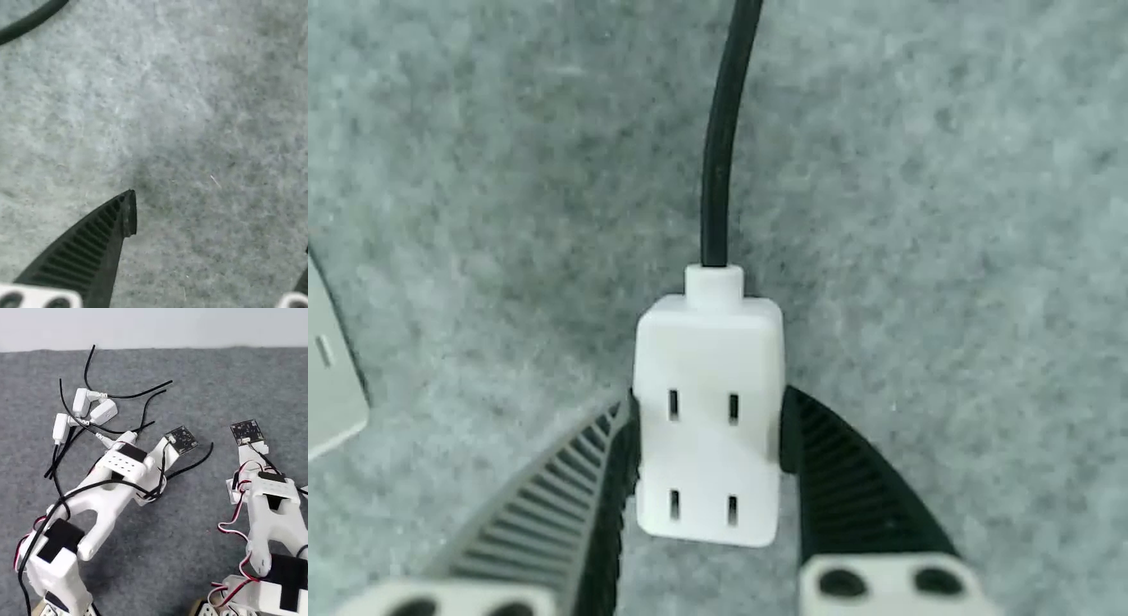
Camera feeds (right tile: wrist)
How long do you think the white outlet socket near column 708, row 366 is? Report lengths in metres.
0.055 metres.
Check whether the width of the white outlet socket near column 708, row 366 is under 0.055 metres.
Yes.
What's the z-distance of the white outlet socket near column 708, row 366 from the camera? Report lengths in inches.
4.3 inches.
